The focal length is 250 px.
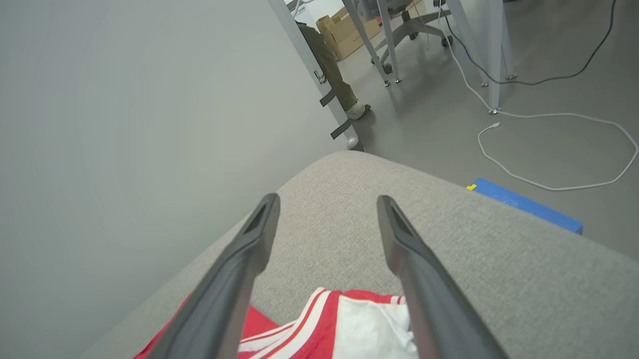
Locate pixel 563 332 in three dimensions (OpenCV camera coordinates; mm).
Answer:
(148, 93, 140)

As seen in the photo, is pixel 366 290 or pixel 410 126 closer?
pixel 366 290

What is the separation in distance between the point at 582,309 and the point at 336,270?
18.2 centimetres

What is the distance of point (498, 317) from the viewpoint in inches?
6.33

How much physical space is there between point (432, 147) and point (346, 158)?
2.423ft

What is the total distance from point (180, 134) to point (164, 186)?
132 mm

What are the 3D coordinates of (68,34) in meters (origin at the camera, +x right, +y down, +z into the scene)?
(-0.446, -0.258, 0.409)

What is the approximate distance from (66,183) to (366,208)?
610 millimetres

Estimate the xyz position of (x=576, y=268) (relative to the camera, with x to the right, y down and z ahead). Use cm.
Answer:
(17.8, 6.2, 16.0)

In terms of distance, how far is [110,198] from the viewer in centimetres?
52.9

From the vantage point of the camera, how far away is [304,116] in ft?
2.125

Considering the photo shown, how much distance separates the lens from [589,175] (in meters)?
0.634

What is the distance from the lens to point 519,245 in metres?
0.190

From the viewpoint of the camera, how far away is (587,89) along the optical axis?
32.15 inches

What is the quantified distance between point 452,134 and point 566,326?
1.002m

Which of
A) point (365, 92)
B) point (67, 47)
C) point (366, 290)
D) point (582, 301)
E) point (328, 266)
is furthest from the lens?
point (365, 92)

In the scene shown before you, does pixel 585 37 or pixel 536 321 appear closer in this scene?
pixel 536 321

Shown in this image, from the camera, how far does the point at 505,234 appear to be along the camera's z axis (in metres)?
0.201

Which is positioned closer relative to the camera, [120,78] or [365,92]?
[120,78]

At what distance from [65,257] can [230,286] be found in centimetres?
73.5

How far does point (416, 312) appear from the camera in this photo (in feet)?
0.224

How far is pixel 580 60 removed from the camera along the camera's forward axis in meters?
0.921

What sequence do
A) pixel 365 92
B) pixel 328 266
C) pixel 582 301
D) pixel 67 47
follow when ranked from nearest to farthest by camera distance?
pixel 582 301 → pixel 328 266 → pixel 67 47 → pixel 365 92
